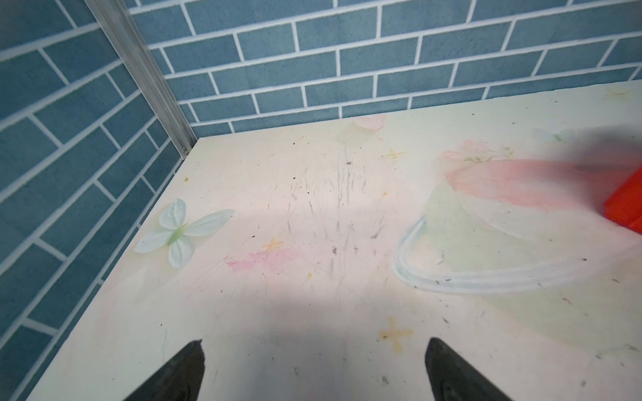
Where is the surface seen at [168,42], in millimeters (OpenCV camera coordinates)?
(-233, -246, 354)

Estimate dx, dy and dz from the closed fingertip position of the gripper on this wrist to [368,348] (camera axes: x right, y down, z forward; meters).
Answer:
(0.039, 0.044, 0.069)

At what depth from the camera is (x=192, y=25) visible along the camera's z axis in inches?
13.33

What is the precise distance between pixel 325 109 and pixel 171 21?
0.863 ft

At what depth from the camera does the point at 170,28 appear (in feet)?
1.121

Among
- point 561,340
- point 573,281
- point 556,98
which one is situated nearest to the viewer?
point 561,340

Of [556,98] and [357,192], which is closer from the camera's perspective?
[357,192]

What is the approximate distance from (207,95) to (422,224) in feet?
1.347

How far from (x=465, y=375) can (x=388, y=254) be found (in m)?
0.142

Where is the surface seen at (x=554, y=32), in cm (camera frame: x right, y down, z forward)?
(34.9, -24.3, 32.8)

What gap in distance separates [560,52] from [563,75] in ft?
0.133

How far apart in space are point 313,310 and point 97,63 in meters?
0.420

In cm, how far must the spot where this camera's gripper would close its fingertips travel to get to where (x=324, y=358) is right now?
8.7

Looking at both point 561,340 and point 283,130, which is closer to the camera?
point 561,340

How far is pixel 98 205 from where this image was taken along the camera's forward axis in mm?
299

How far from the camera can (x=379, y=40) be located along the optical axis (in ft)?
1.116

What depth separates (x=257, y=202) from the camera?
0.941 ft

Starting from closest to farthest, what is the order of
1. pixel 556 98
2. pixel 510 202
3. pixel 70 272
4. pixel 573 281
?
pixel 573 281, pixel 510 202, pixel 70 272, pixel 556 98

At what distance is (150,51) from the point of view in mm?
363

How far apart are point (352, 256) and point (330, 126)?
0.243 metres

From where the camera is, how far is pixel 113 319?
0.212 metres

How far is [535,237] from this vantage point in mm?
201

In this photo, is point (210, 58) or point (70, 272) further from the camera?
point (210, 58)

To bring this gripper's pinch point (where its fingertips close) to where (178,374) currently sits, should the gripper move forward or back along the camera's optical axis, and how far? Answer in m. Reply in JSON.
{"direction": "back", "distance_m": 0.021}

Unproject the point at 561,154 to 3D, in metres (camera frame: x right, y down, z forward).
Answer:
(0.289, -0.061, 0.264)

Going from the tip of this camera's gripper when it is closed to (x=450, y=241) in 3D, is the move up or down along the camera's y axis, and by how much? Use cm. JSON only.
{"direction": "up", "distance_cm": 2.2}

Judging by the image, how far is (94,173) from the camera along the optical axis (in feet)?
0.974
